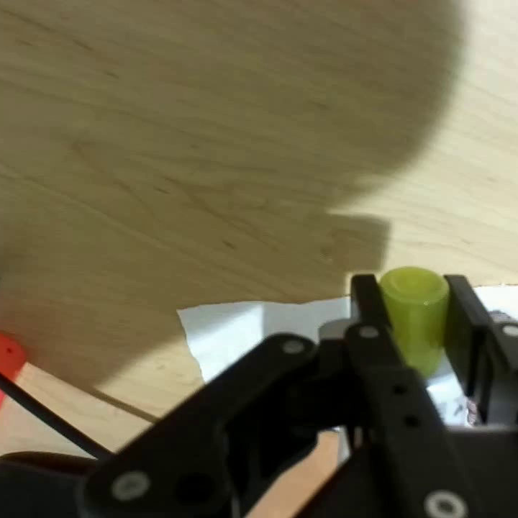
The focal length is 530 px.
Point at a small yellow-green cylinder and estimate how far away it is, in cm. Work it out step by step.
Pixel: (415, 286)
Edge pixels: (408, 267), (436, 369)
Span in the image = √((436 - 408)² + (369 - 267)²) = 106 px
True span ≈ 3.3 cm
Depth = focal length × true span / span in the image = 530 × 3.3 / 106 = 16.5 cm
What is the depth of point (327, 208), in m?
0.250
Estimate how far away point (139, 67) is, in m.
0.216
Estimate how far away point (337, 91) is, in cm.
21.9
